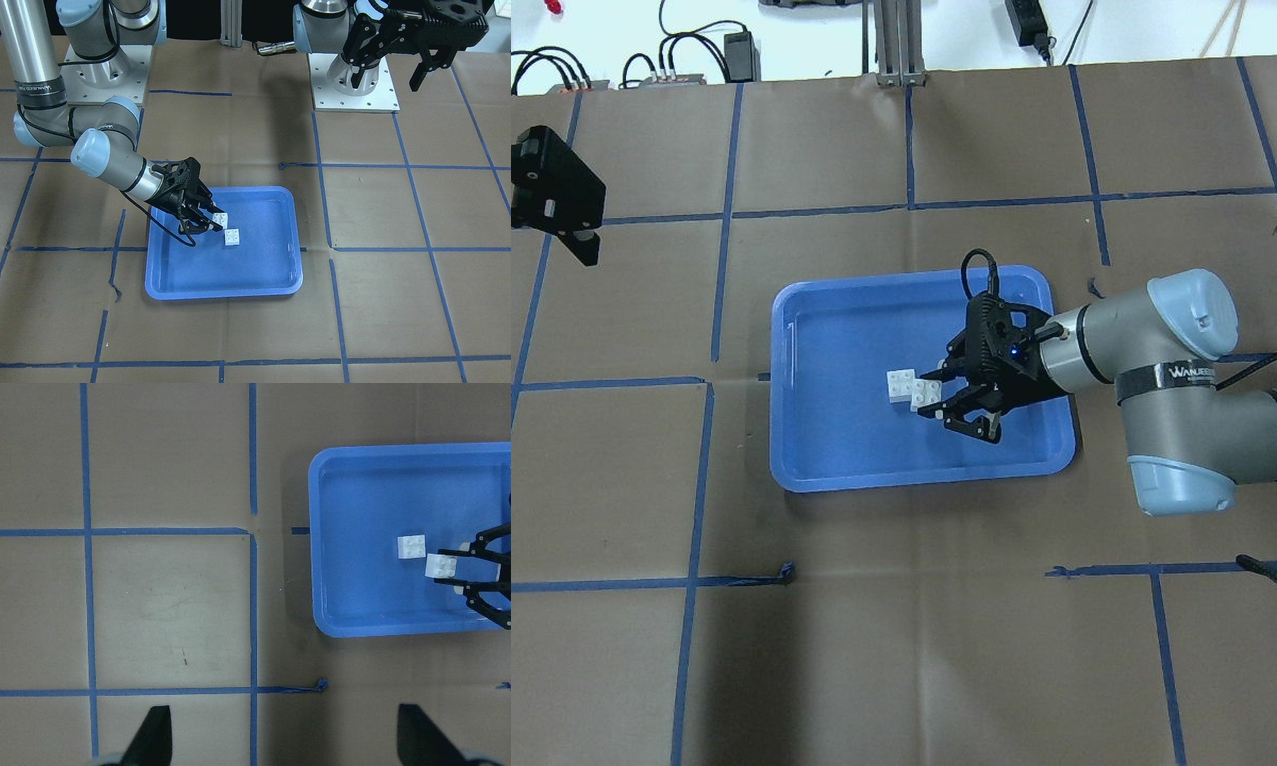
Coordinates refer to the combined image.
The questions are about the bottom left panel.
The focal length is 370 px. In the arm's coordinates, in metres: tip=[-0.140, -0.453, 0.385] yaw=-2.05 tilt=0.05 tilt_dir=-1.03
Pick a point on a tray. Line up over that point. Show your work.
Tray: pixel (359, 542)
Where the gripper would land: (259, 598)
Offset right in the image ≈ 0.149 m
Offset up in the image ≈ 0.080 m
Image right, in the arm's axes = (cos(yaw), sin(yaw)) = (cos(-2.05), sin(-2.05)) = (-0.461, -0.887)
Image up, in the arm's axes = (-sin(yaw), cos(yaw)) = (0.887, -0.461)
Move = offset right × image right + offset up × image up = 0.149 × (-0.461, -0.887) + 0.080 × (0.887, -0.461) = (0.002, -0.169) m
New position = tip + move = (-0.140, -0.453) + (0.002, -0.169) = (-0.138, -0.622) m
Length of the move = √(0.002² + (-0.169)²) = 0.169 m
Lined up already (within 0.02 m)? 0.169 ≥ 0.02, so no
